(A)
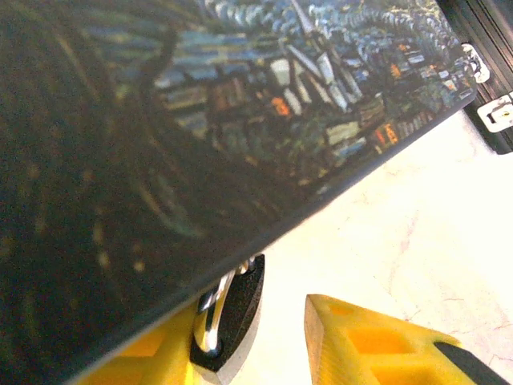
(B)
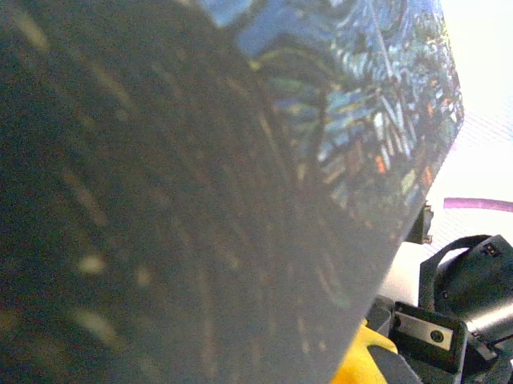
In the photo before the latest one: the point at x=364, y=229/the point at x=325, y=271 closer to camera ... The point at x=325, y=271
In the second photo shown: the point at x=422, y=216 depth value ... 165 mm
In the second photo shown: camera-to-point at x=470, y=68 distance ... 612 mm
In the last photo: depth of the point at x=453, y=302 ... 206 mm
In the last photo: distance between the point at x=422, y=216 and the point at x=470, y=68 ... 617 mm
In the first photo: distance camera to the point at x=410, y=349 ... 61 mm
